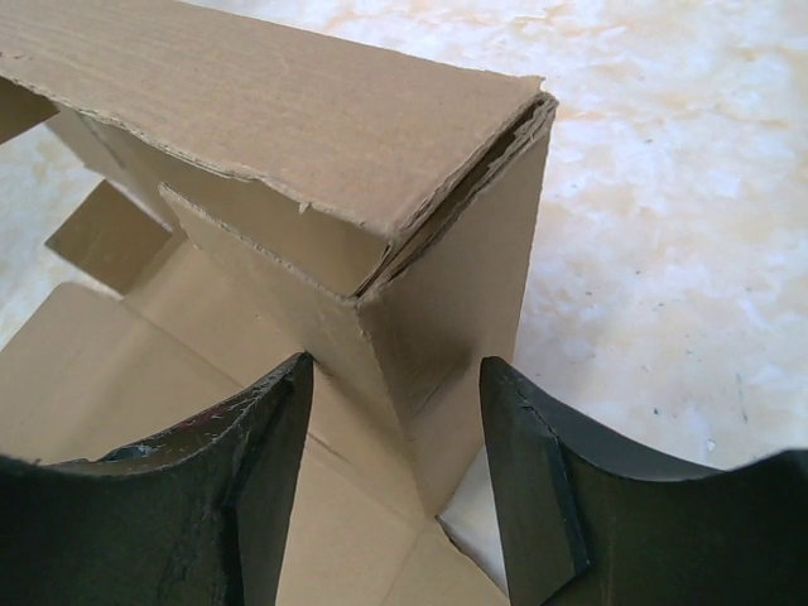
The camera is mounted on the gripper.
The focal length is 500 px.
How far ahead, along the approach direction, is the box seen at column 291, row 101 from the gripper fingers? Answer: ~2.8 cm.
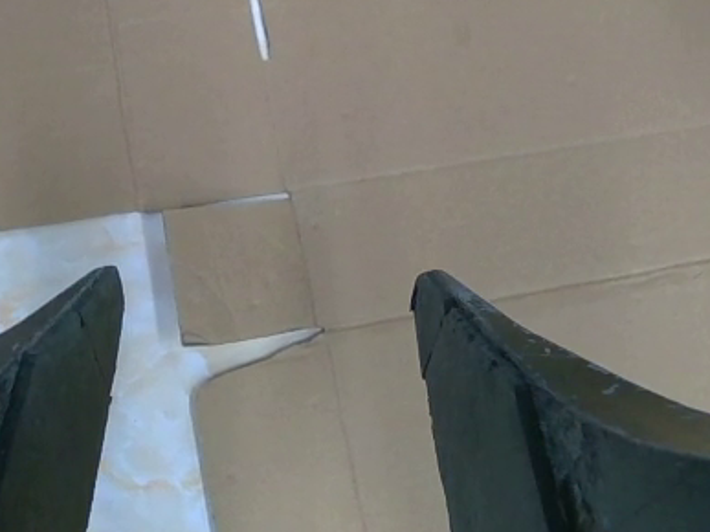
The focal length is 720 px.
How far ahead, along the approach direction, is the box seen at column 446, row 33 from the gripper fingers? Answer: ~19.0 cm.
